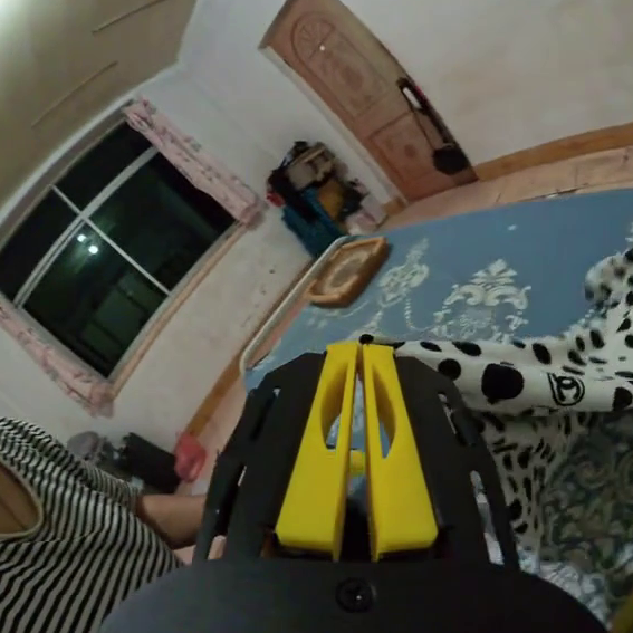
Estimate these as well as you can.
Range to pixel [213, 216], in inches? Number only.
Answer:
149.1
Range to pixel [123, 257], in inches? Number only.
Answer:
132.3
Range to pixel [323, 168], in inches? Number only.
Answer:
126.0
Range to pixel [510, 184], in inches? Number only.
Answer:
79.2
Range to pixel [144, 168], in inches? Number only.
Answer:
135.4
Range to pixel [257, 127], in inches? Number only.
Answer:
141.5
